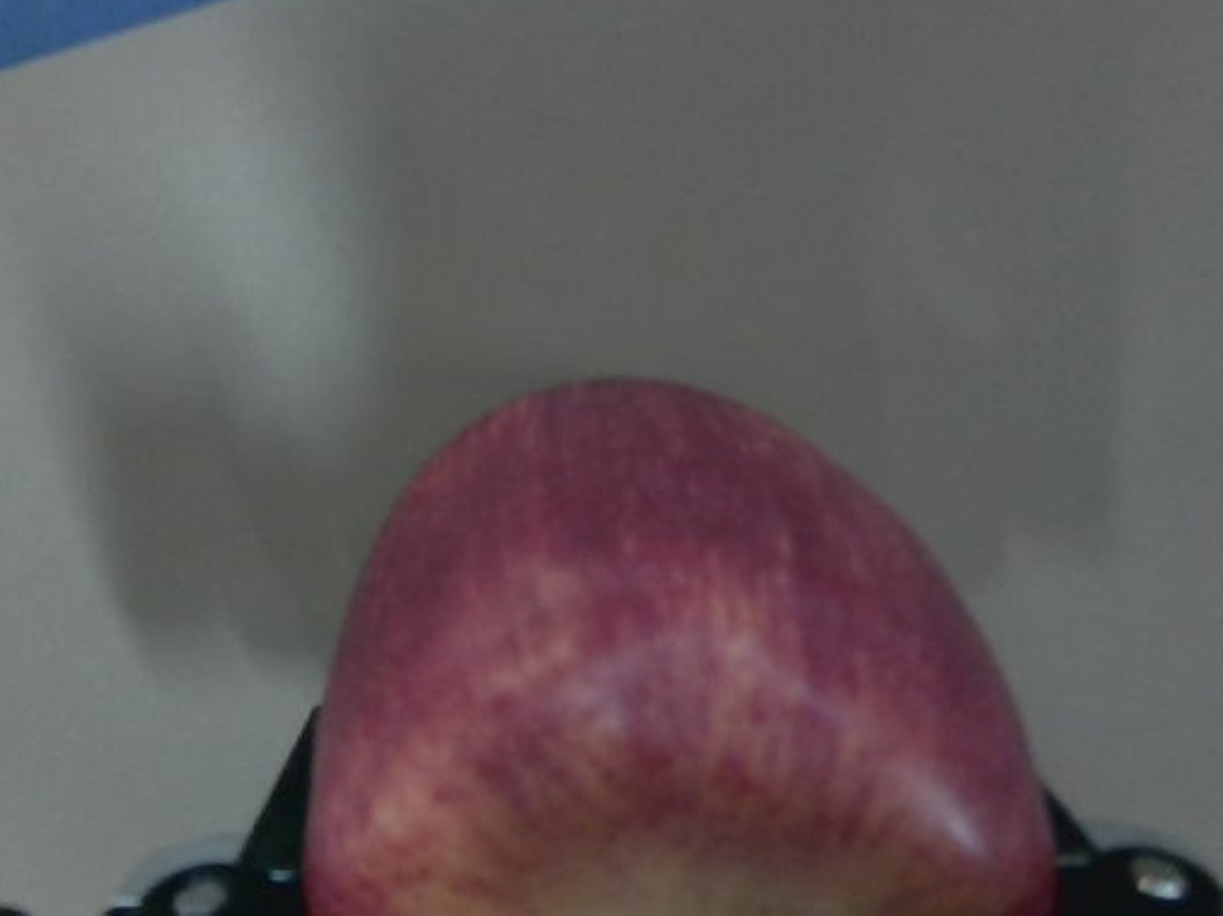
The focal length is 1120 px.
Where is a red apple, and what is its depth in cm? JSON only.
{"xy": [653, 673], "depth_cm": 11.1}
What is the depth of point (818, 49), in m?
0.141
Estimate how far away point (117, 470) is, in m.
0.152
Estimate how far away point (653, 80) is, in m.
0.141
